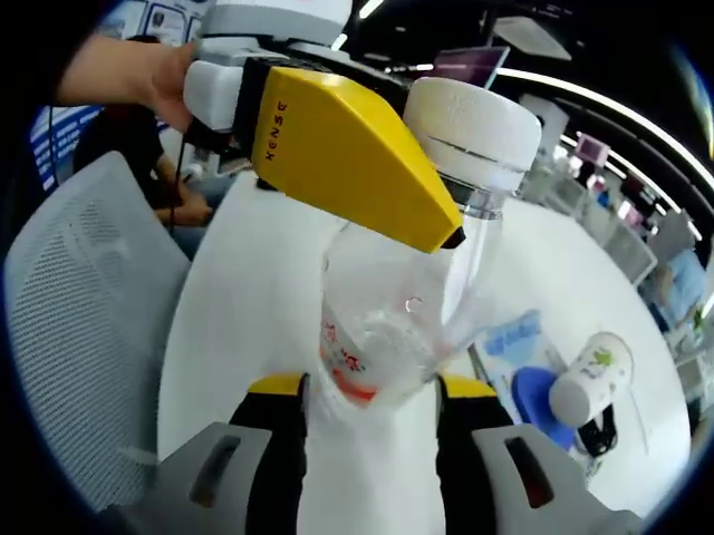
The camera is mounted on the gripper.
Measured in 3D, the distance from the surface at (x=297, y=368) to the surface at (x=425, y=397) is 100 millimeters.
From where the picture was taken, the surface at (x=415, y=457) is about 124 millimeters away.
A straight line from the surface at (x=440, y=396) to the surface at (x=170, y=313) would be 235 millimeters long.
The offset in depth of the surface at (x=209, y=256) relative to the surface at (x=440, y=396) is 133 millimeters.
The real-world distance between the surface at (x=563, y=302) and the surface at (x=415, y=457) is approximately 332 millimeters.
